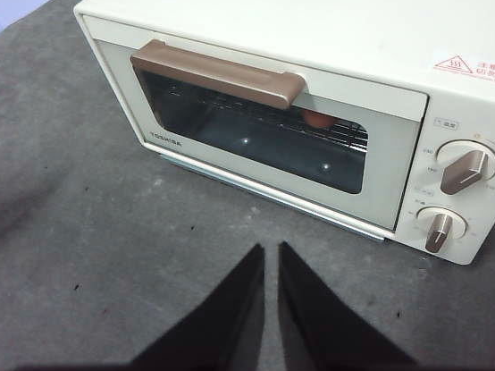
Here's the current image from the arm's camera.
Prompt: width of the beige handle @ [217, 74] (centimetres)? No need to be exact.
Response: Maybe 2 cm.

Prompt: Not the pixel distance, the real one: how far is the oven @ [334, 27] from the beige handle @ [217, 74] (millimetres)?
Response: approx 88 mm

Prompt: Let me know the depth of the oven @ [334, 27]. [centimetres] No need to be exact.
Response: That's 28 cm.

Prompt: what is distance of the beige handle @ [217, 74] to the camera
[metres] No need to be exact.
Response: Looks like 0.28 m.

